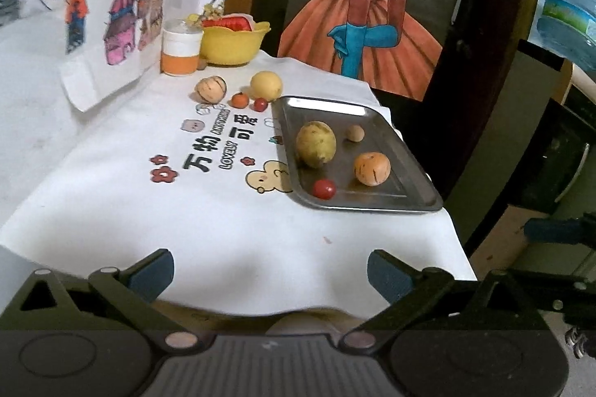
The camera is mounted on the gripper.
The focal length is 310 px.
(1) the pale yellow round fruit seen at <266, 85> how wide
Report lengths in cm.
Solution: 5.5 centimetres
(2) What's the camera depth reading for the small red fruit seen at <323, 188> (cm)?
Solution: 32.7 centimetres
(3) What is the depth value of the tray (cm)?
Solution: 37.9 centimetres
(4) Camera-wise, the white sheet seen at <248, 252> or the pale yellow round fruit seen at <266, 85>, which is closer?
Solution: the white sheet
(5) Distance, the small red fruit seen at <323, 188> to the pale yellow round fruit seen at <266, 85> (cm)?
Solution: 25.5 centimetres
